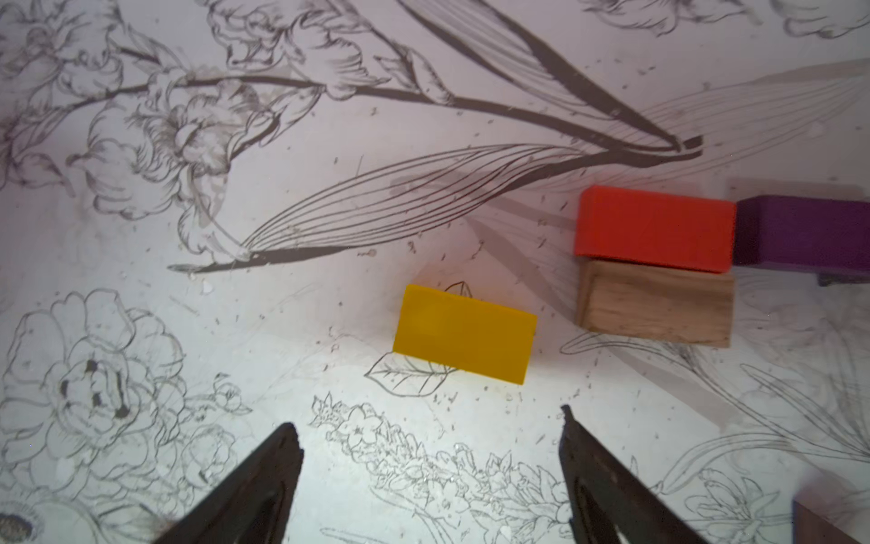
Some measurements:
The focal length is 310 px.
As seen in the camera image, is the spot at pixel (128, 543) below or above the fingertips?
below
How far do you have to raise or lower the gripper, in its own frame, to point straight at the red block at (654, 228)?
up by 4.2 centimetres
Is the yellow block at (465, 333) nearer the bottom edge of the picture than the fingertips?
no
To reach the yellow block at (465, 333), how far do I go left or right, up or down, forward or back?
right by 1.6 centimetres / up by 0.2 centimetres / forward by 4.7 centimetres
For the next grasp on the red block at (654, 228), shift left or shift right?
right
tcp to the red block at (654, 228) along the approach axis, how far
approx. 6.5 centimetres
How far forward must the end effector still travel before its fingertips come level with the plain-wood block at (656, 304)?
approx. 5.1 centimetres
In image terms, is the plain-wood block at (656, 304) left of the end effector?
no
